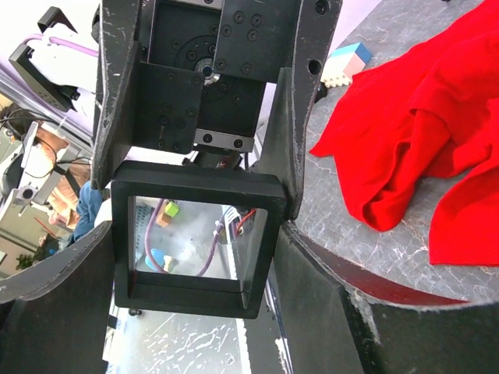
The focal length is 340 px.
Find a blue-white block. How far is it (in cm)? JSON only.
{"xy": [356, 48], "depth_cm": 54.0}
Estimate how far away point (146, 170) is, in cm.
13.7
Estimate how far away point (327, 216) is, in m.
0.429
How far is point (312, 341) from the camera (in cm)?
9.2
